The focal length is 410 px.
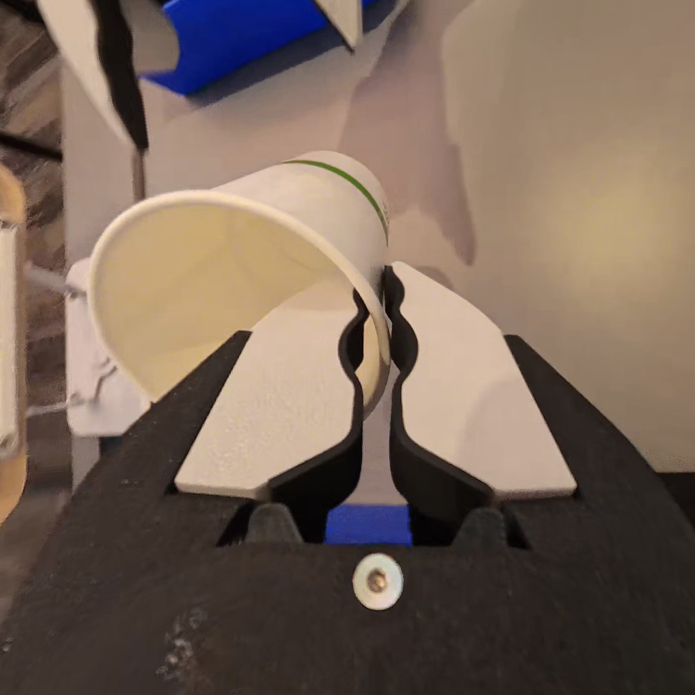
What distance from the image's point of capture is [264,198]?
0.324 ft

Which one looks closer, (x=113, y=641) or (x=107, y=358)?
(x=113, y=641)

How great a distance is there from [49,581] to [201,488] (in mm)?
19

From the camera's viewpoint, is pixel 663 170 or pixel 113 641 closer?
pixel 113 641

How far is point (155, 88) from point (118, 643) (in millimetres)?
609

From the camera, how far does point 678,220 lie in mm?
234

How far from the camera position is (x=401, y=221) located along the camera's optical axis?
33.4 cm

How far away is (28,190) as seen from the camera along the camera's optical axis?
7.098ft

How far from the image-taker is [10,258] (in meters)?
0.387

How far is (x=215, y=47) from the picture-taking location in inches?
15.04

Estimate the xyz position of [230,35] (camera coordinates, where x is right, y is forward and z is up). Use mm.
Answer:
(-109, 363, 297)

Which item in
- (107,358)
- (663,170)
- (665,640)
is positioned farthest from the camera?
(107,358)

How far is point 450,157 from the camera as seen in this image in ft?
1.012

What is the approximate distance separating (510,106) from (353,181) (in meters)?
0.217

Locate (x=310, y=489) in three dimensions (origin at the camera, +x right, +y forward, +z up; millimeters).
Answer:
(-5, 73, -23)

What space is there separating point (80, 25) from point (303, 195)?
11.4 centimetres

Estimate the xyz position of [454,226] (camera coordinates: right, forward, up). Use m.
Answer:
(0.087, 0.311, 0.098)

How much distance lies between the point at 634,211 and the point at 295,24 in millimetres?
338

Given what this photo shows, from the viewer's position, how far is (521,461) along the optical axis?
0.226 feet

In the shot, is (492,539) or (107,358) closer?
(492,539)

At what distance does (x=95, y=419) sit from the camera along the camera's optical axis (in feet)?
1.839

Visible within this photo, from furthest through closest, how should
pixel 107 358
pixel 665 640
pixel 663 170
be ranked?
pixel 107 358 > pixel 663 170 > pixel 665 640
